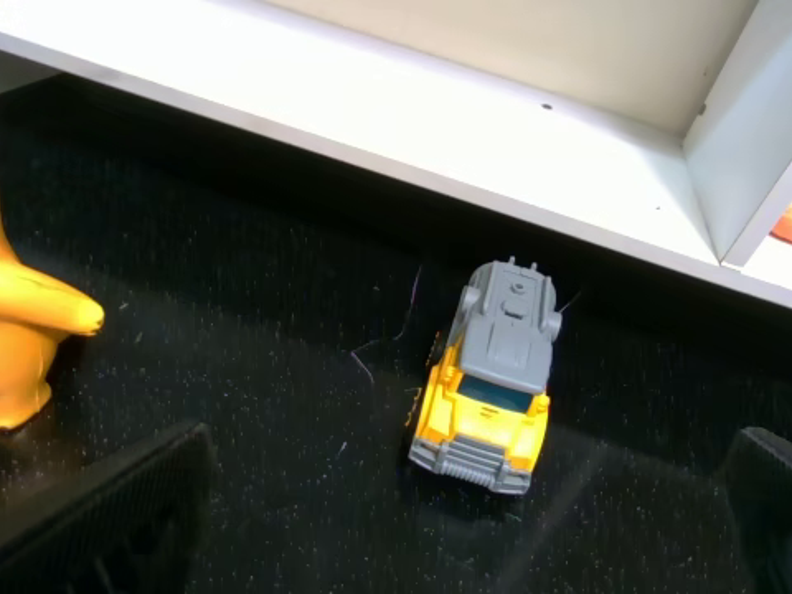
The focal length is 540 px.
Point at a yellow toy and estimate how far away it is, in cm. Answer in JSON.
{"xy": [479, 421], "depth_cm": 23.2}
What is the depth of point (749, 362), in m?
0.382
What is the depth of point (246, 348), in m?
0.293
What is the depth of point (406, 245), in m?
0.401
